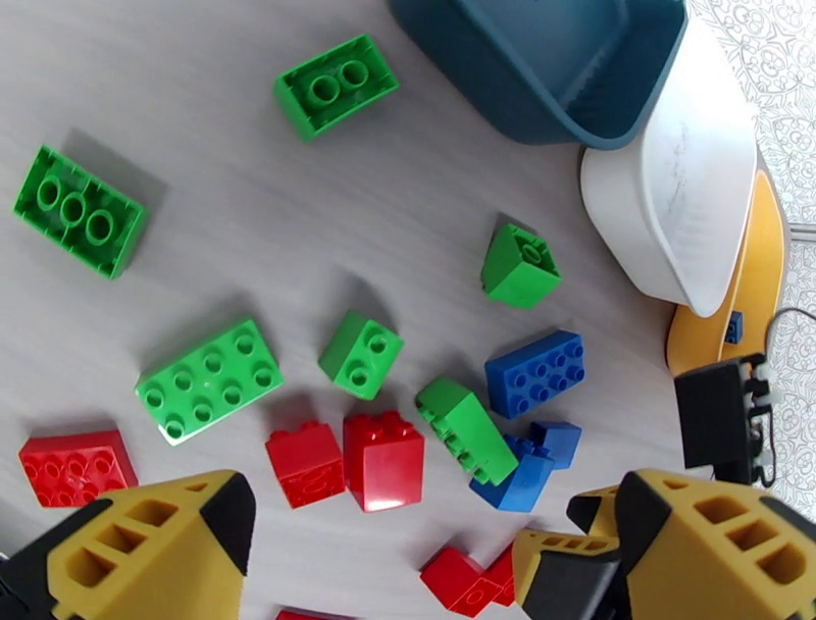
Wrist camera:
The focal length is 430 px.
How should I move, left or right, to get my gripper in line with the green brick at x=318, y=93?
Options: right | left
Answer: left
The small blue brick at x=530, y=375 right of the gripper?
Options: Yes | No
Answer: Yes
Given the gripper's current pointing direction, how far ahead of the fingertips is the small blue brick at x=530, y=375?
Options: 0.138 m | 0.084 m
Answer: 0.138 m
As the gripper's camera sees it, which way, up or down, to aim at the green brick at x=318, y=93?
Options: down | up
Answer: up
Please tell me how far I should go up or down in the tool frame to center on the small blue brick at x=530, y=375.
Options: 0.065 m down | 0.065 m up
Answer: 0.065 m down
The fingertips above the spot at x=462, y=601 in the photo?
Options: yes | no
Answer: yes
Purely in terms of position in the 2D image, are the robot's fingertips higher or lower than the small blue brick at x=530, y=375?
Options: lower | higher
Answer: lower
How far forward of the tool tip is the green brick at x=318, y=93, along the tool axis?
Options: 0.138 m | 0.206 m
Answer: 0.138 m
